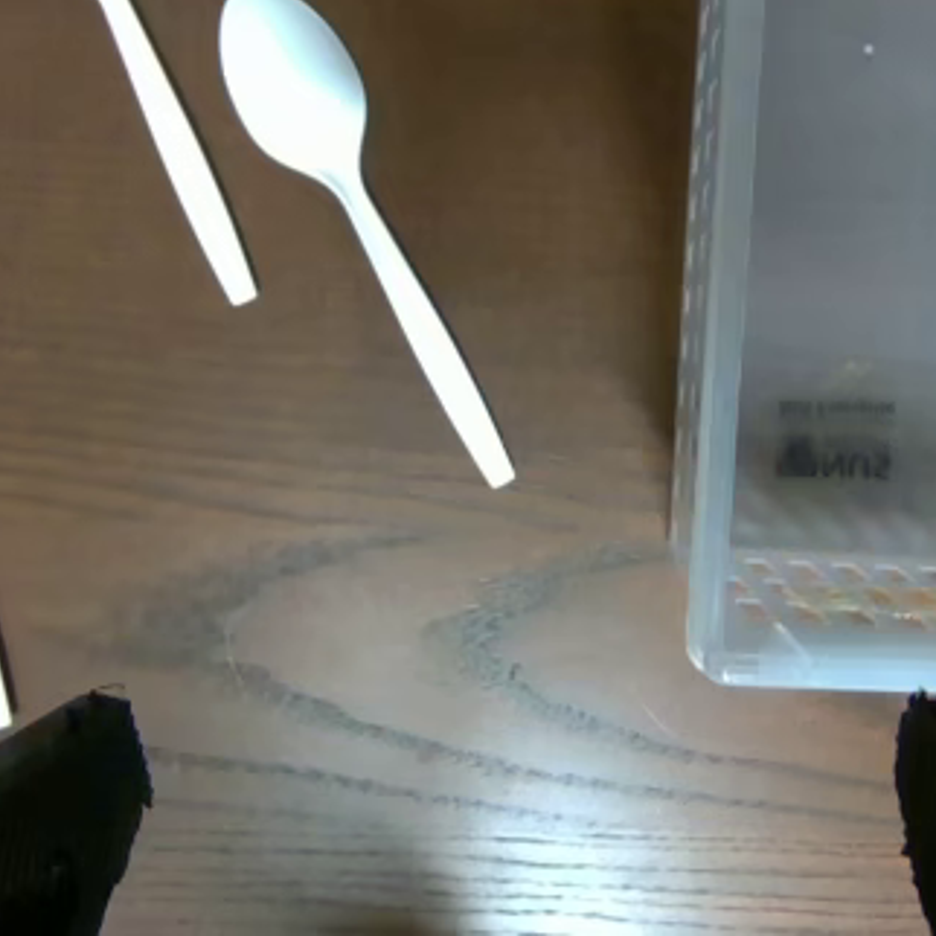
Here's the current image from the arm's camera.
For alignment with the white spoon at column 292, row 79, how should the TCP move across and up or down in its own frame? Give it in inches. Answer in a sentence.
It's 2.6 inches left and 1.5 inches up in the gripper's frame.
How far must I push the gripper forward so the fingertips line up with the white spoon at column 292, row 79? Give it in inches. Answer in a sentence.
That'd be 8.9 inches.
